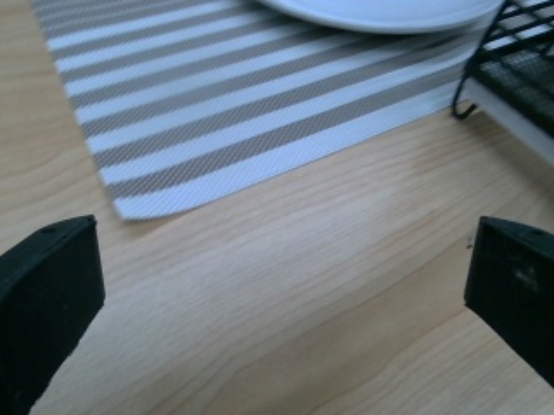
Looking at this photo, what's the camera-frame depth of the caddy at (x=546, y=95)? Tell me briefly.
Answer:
Depth: 17.4 cm.
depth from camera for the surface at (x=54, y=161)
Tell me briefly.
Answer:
Close to 16.2 cm.
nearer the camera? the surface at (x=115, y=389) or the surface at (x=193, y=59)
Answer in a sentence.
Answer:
I'd say the surface at (x=115, y=389).
